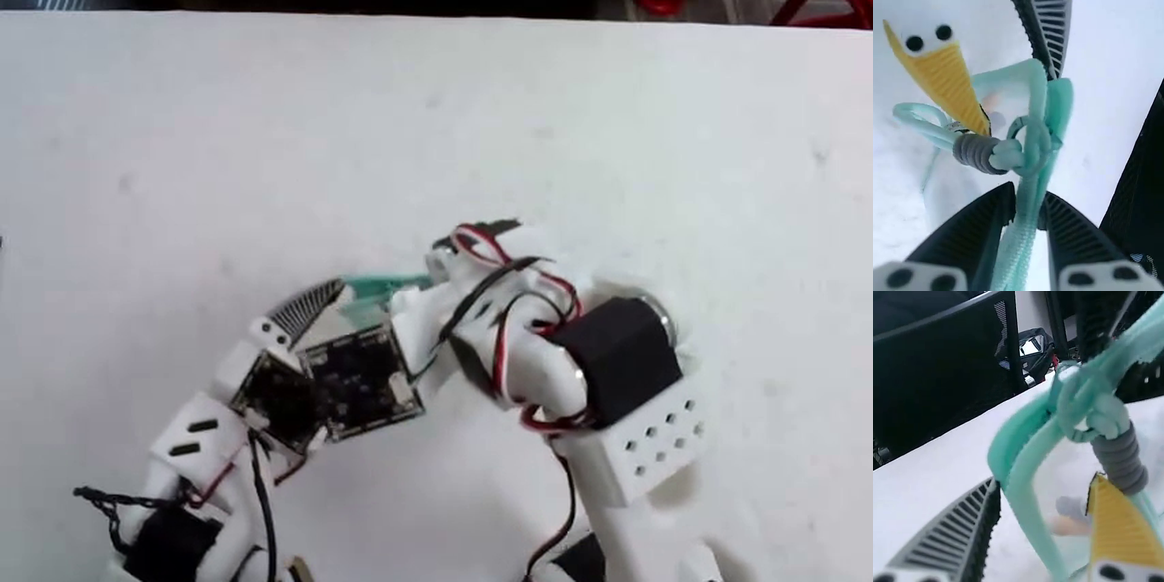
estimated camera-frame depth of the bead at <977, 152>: 12.9 centimetres
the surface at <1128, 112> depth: 42.1 centimetres
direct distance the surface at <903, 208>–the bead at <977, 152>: 19.2 centimetres
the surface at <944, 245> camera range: 9.3 centimetres
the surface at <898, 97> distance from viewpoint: 25.1 centimetres
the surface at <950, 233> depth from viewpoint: 9.9 centimetres
